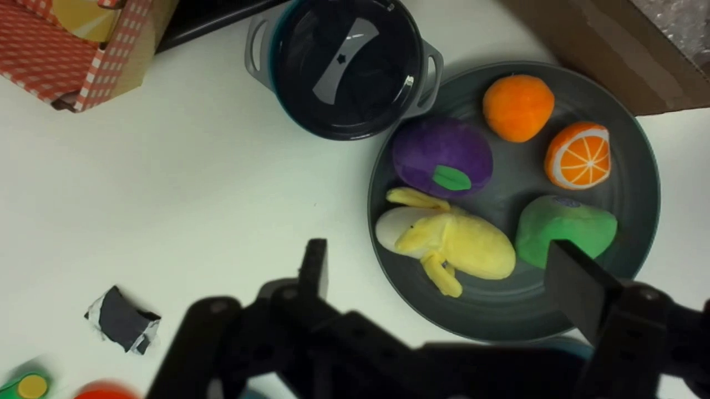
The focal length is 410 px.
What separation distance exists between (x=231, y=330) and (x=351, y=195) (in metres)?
0.300

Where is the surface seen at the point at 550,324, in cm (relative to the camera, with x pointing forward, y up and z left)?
(38.4, -11.7, -18.2)

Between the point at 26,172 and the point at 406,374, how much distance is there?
0.485 metres

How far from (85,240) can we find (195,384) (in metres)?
0.419

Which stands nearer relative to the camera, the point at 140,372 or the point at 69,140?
the point at 69,140

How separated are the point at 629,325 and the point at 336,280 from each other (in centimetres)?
33.3

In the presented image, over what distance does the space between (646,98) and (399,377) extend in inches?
13.22

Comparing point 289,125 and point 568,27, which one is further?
point 289,125

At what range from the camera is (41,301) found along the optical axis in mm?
437

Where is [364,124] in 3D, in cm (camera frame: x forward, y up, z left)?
(30.4, 5.7, -0.5)

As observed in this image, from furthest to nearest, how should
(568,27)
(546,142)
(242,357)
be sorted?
1. (546,142)
2. (568,27)
3. (242,357)

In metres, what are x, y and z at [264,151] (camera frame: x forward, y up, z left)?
(0.393, 0.048, 0.090)

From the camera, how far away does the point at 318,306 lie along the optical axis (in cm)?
10.9

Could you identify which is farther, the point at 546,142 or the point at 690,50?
the point at 546,142

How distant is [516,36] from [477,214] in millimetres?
165

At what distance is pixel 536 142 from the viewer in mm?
371

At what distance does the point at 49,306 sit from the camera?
0.437 meters

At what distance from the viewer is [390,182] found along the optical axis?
376 mm

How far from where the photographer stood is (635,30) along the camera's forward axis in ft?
0.868

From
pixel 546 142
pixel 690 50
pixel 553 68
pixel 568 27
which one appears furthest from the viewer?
pixel 546 142

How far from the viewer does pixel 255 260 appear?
1.354 ft

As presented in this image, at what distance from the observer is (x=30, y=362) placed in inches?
17.72

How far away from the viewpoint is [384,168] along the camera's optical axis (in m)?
0.365
